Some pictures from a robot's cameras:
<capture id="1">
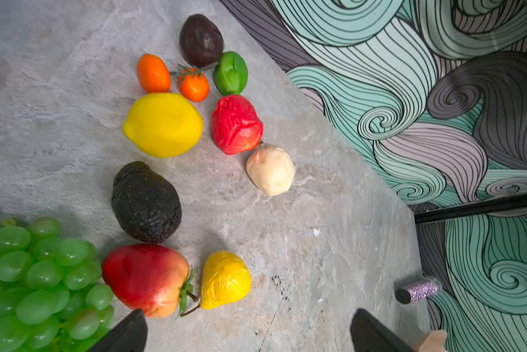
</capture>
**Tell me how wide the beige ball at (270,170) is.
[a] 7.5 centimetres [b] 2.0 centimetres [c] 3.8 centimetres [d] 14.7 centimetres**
a

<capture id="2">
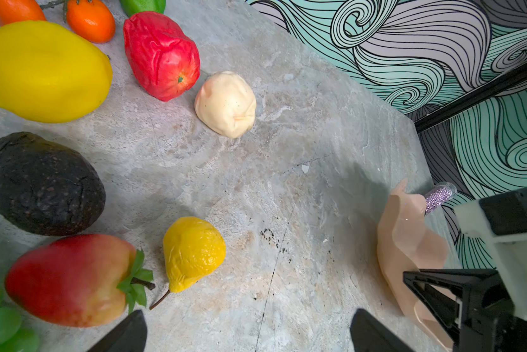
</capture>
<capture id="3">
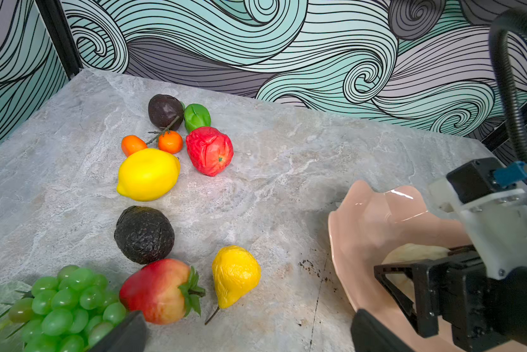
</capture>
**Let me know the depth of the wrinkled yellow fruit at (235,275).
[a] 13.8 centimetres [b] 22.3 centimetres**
b

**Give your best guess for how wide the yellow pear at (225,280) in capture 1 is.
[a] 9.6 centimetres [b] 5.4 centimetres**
b

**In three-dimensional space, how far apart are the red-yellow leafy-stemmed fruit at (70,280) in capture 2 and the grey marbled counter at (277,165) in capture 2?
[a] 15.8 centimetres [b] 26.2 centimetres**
b

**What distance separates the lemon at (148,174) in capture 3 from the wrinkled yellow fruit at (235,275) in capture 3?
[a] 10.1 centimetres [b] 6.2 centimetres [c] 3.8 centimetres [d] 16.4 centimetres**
d

